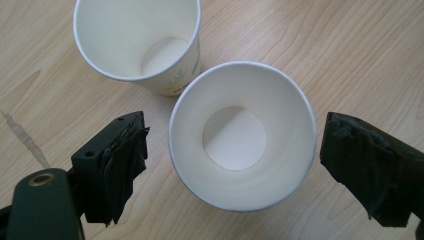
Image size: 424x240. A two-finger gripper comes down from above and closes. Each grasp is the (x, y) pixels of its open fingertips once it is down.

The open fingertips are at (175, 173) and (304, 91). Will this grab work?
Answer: Yes

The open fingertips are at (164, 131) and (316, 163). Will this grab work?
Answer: Yes

